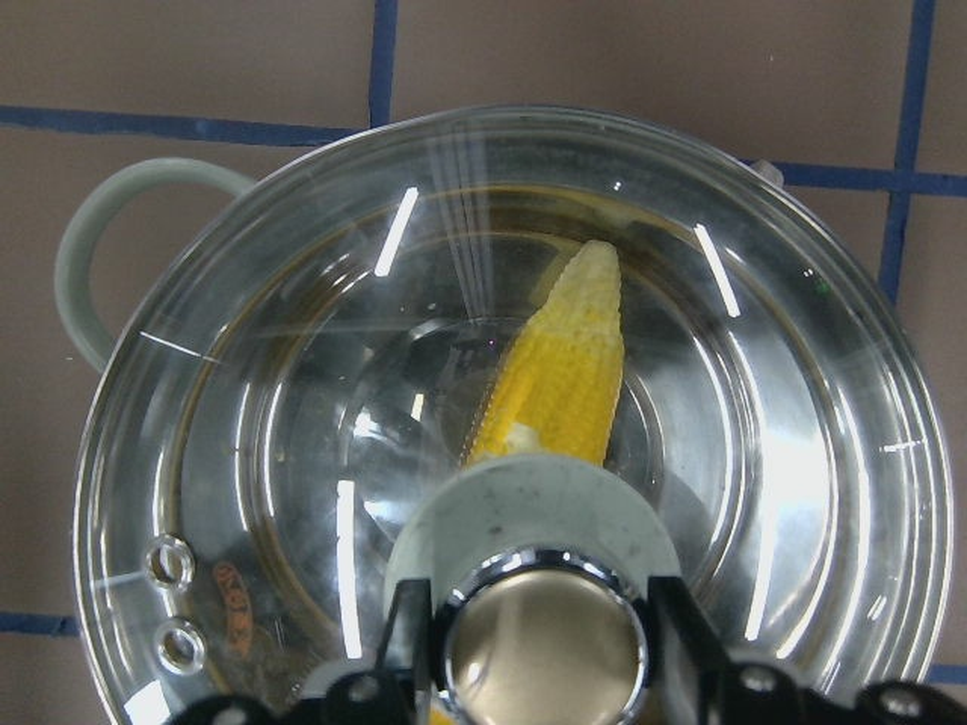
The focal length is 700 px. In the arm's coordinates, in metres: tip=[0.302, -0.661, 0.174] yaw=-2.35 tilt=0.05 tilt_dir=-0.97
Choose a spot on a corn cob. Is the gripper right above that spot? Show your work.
Corn cob: at (552, 401)
Where the gripper would land: (540, 620)
Gap right in the image: about 0.011 m
Gap up in the image: about 0.042 m
Image right, in the arm's axes = (cos(yaw), sin(yaw)) = (cos(-2.35), sin(-2.35)) = (-0.703, -0.711)
Image up, in the arm's axes = (-sin(yaw), cos(yaw)) = (0.711, -0.703)
Move = gap right * image right + gap up * image up = 0.011 * (-0.703, -0.711) + 0.042 * (0.711, -0.703) = (0.022, -0.037) m
New position = tip + move = (0.302, -0.661) + (0.022, -0.037) = (0.324, -0.698) m
Distance to move = sqrt(0.022^2 + (-0.037)^2) = 0.043 m
Lined up (within 0.02 m)? 0.043 >= 0.02, so no
